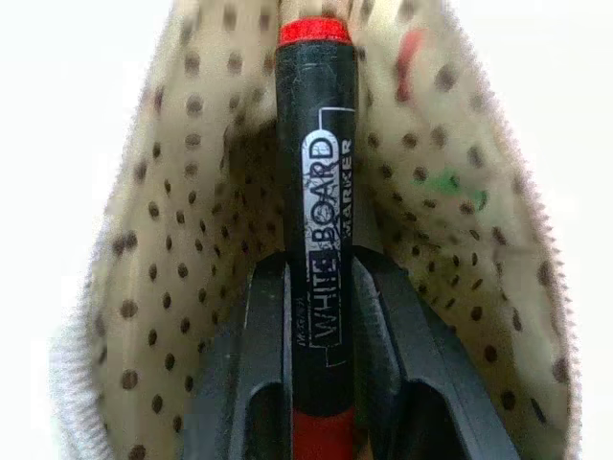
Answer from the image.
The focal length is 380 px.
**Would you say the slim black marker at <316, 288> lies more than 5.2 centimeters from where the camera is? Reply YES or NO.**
YES

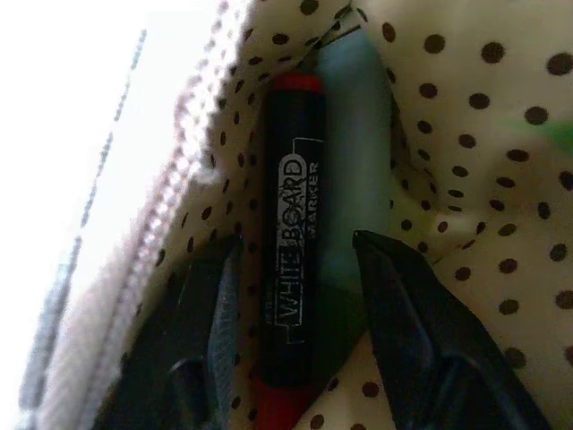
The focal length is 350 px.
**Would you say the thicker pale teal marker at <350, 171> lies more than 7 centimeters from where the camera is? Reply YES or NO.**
YES

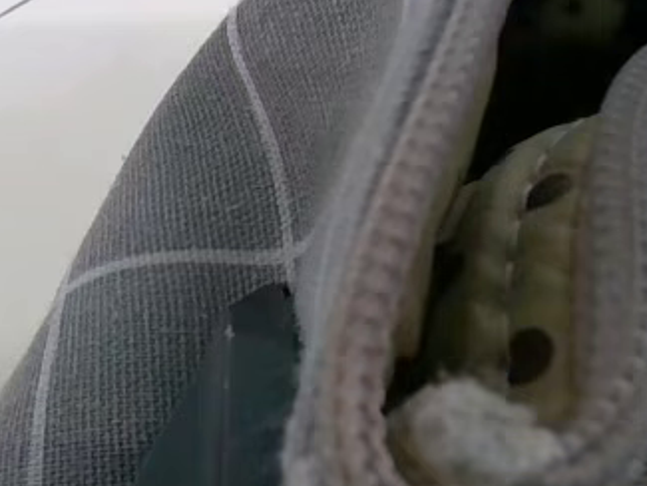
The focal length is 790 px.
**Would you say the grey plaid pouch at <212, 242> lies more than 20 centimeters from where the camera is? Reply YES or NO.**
NO

